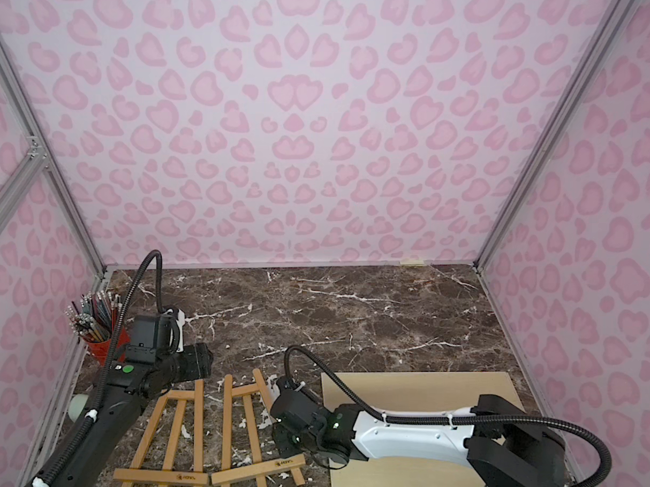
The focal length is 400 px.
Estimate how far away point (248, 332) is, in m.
1.085
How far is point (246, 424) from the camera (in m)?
0.911
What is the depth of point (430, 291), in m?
1.171
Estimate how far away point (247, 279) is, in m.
1.216
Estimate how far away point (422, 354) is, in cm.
103.7
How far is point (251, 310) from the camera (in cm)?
113.1
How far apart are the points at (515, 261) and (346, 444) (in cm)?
85.0
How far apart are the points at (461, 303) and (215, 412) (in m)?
0.747
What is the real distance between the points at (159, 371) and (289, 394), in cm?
22.1
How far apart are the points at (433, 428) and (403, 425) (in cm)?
4.7
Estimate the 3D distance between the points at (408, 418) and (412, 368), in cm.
48.2
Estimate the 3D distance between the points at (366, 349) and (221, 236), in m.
0.530
